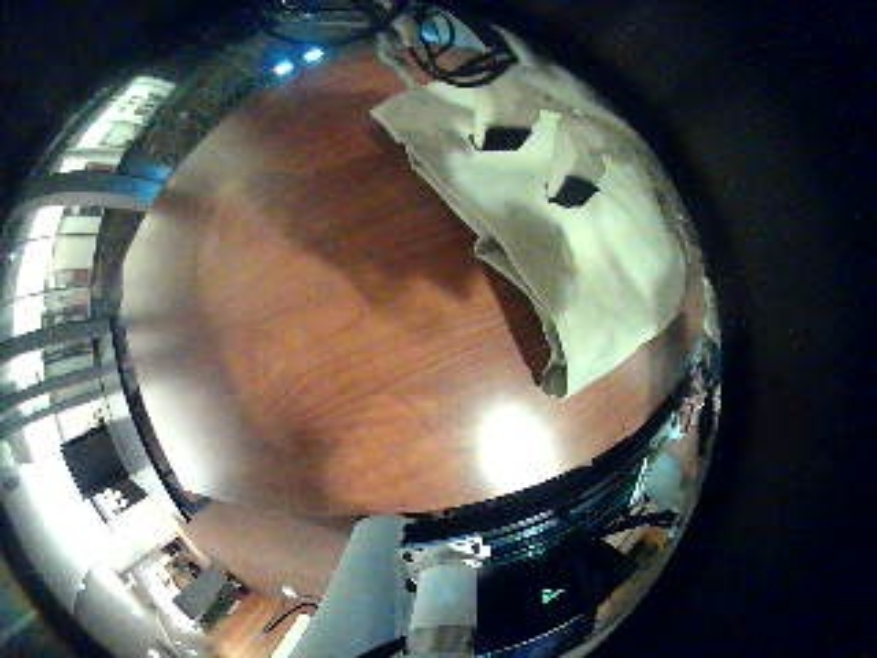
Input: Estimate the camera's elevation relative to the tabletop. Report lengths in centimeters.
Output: 14.7 cm.
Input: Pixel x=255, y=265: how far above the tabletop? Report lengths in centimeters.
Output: 0.0 cm.
